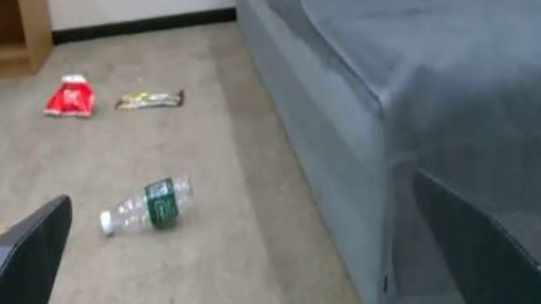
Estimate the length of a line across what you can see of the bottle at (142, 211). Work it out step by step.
True span ≈ 18.0 cm
Edge pixels: (101, 225), (193, 194)
Span in the image = √((193 - 101)² + (225 - 194)²) = 97 px
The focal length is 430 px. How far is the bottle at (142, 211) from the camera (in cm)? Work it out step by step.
Depth = focal length × true span / span in the image = 430 × 18.0 / 97 = 79.8 cm
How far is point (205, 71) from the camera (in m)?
1.490
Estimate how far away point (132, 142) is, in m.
1.121
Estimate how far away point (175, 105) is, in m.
1.288
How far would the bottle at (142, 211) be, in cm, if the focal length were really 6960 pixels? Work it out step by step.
Depth = focal length × true span / span in the image = 6960 × 18.0 / 97 = 1291.5 cm
